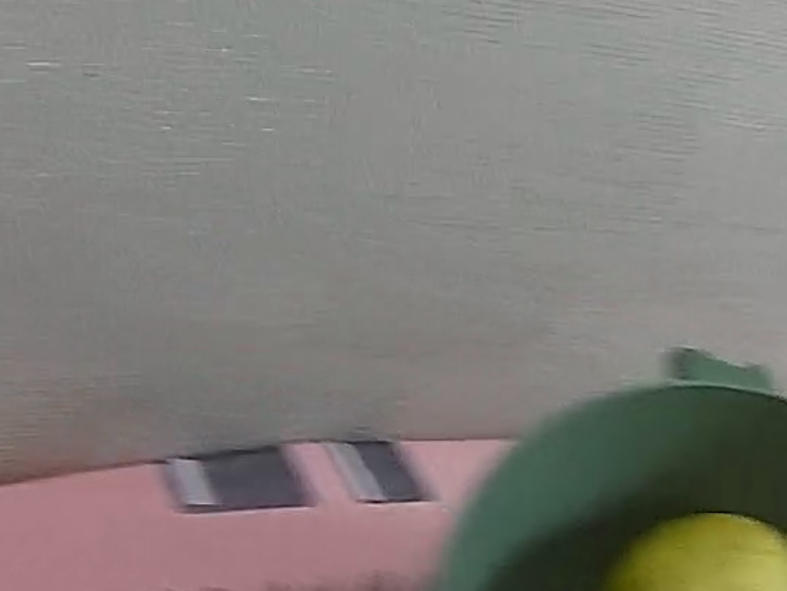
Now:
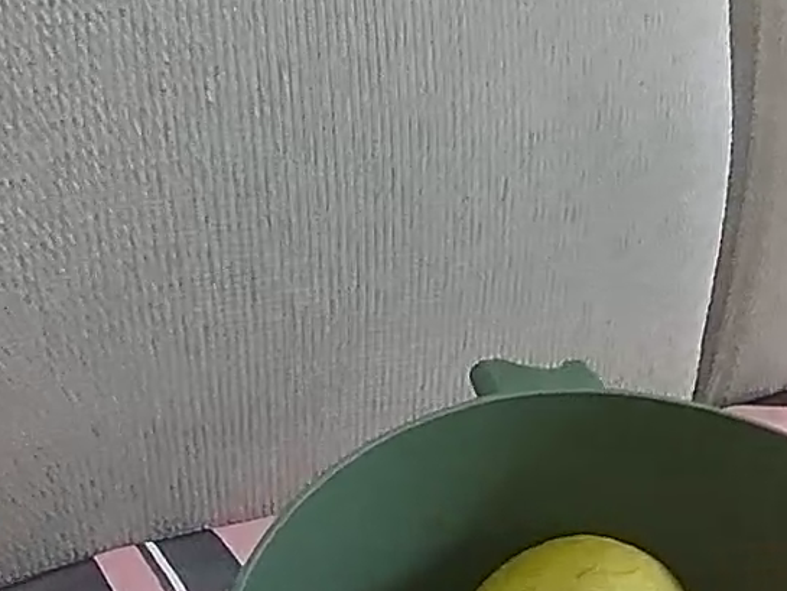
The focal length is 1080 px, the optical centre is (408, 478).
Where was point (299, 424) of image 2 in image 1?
[488, 365]
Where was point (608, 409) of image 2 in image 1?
[776, 413]
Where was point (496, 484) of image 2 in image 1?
[667, 457]
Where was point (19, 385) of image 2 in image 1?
[255, 281]
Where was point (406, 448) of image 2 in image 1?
[604, 411]
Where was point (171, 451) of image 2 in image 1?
[372, 366]
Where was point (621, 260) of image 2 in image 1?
out of view
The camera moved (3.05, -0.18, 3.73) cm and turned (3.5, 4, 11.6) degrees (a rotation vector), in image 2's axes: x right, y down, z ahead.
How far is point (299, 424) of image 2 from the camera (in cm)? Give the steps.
Match in image 1: (488, 365)
Lens distortion: small
With the camera's turn undone = (488, 365) rotated by (-3.5, -4, -11.6) degrees = (395, 425)
Shift in x = 395 − 299 = 96 px
Pixels from centre = 395 − 408 = -13 px
Depth = (focal length × move right − pixels from centre × move ahead) / shift = (1080 × 3.05 − (-13) × 3.73) / 96 = (3294 − (-48.49)) / 96 = 3342.49 / 96 = 34.8 cm
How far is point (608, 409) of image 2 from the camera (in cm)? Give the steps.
Match in image 1: (776, 413)
Lens distortion: too large to triangulate
Depth by eye ≈ 27.2 cm
